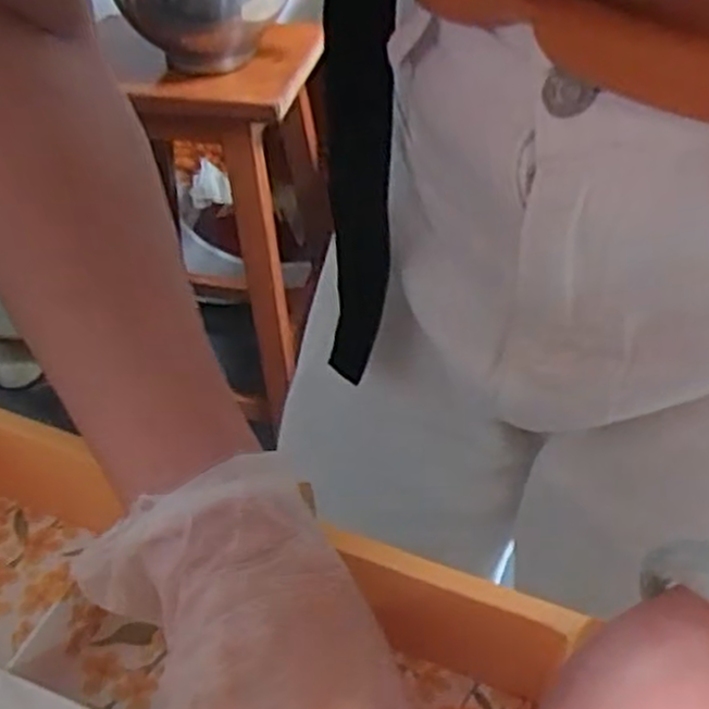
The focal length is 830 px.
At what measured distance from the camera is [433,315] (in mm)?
464

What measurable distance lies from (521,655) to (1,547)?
21.0cm

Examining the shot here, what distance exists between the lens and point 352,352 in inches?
19.17

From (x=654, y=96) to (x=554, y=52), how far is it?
3.5cm

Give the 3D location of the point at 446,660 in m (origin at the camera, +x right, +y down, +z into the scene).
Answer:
(0.034, 0.114, 0.295)

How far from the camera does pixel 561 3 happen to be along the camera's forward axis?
302 mm

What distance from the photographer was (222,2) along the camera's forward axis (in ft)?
3.398

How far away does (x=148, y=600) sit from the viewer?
0.248 m

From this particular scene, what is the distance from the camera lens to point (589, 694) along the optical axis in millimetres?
205

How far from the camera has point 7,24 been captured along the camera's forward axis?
0.944ft

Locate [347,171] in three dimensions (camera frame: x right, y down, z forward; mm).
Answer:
(-6, -83, 427)

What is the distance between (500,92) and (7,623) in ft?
0.887

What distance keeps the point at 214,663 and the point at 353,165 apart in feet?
0.907

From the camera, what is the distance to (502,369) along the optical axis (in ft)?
1.443

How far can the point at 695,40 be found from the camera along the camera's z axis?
291 millimetres

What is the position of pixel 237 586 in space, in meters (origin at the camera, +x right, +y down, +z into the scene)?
(-0.032, 0.064, 0.218)

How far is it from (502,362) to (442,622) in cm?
16.8
